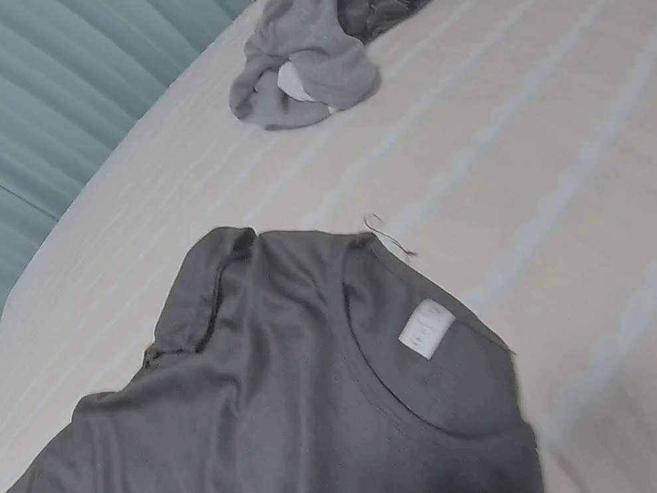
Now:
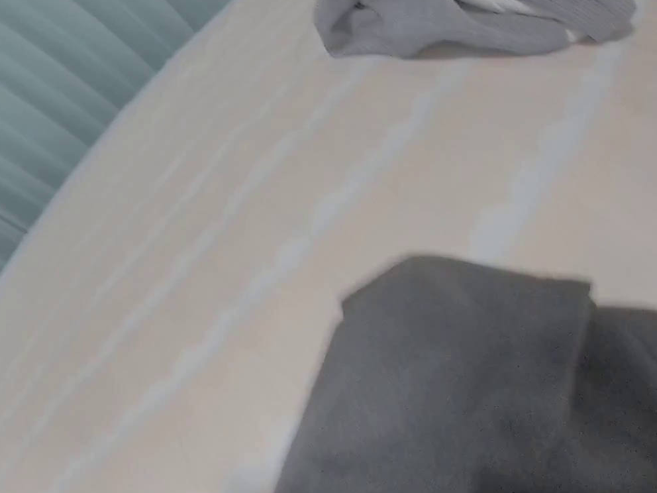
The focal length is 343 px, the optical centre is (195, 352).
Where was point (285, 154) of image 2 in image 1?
[204, 183]
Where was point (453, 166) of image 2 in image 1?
[251, 190]
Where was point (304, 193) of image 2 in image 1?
[205, 203]
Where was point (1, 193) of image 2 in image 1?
[35, 186]
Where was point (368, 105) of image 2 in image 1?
[239, 158]
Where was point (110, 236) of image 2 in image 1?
[124, 224]
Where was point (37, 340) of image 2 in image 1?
[78, 287]
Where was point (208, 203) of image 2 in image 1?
[171, 207]
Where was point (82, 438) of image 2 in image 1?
[106, 321]
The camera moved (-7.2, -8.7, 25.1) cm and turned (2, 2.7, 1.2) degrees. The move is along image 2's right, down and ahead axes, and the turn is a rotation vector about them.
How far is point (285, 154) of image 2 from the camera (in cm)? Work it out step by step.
Match in image 1: (204, 183)
Lens distortion: too large to triangulate
Estimated depth: about 20.4 cm
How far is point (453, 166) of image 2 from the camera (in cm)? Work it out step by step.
Match in image 1: (251, 190)
Lens distortion: too large to triangulate
Estimated depth: about 11.8 cm
